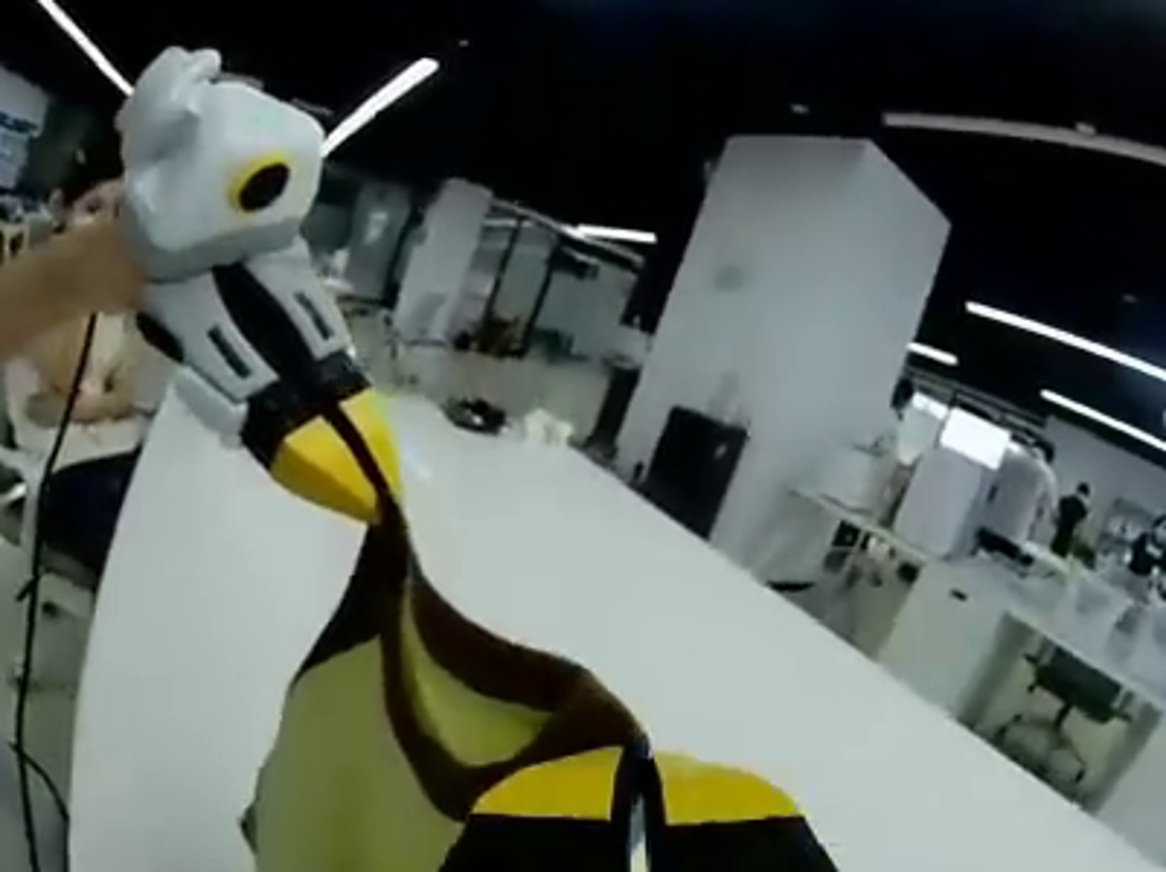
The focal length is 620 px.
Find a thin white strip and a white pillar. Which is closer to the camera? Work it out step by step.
Thin white strip: at (1135, 437), depth ≈ 524.4 cm
White pillar: at (792, 309), depth ≈ 293.0 cm
Depths: 293.0 < 524.4
Answer: white pillar
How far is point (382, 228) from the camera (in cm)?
600.9
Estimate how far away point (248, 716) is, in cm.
44.4
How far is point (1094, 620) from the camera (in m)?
1.783
